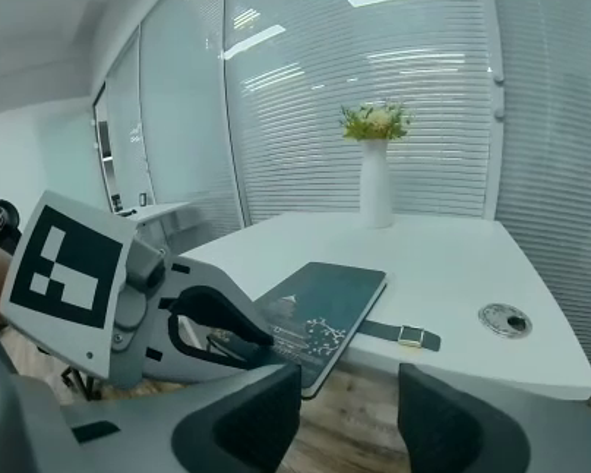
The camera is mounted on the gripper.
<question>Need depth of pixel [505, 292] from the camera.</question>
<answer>210 millimeters</answer>
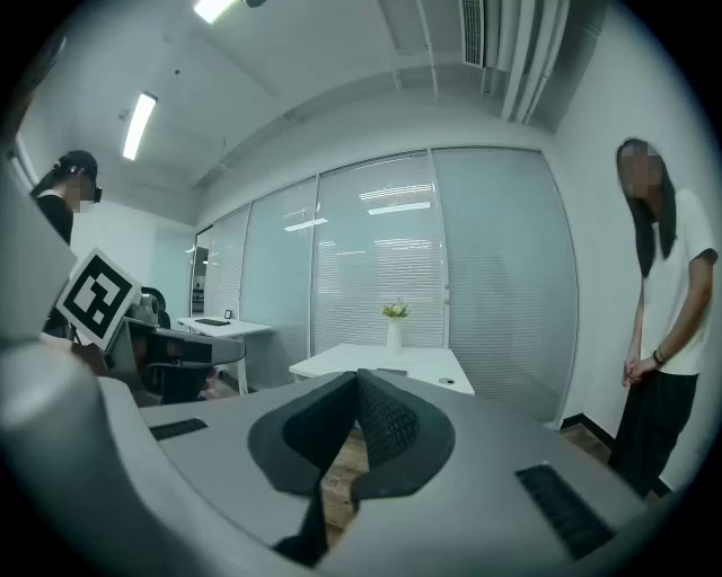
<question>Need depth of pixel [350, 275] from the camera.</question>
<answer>1316 millimeters</answer>
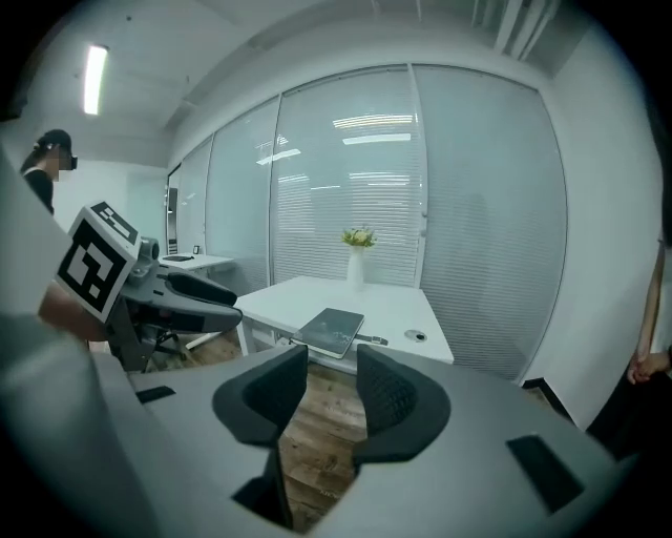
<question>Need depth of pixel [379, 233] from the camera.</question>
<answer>883 millimeters</answer>
